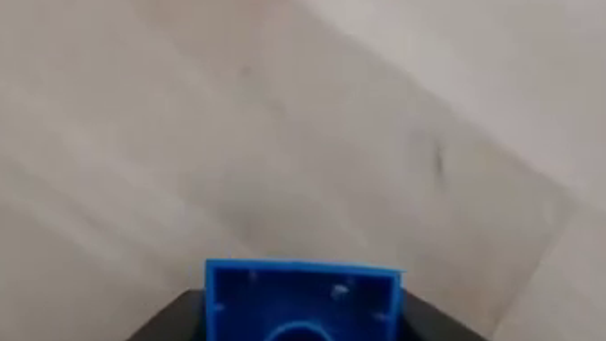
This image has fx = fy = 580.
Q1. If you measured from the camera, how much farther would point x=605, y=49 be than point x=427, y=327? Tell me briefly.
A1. Taking point x=427, y=327 as the reference, point x=605, y=49 is farther away by 4.1cm.

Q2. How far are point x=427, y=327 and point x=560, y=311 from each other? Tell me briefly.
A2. Measured in 3D, the distance from point x=427, y=327 to point x=560, y=311 is 4.5cm.

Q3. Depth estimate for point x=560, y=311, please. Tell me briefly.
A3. Along the camera's viewing axis, point x=560, y=311 is 11.9cm out.

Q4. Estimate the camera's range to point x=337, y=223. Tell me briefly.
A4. Point x=337, y=223 has a depth from the camera of 11.7cm.

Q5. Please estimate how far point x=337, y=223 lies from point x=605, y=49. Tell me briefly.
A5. Going straight from point x=337, y=223 to point x=605, y=49 covers 6.6cm.

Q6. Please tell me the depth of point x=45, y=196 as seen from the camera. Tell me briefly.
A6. The depth of point x=45, y=196 is 11.1cm.

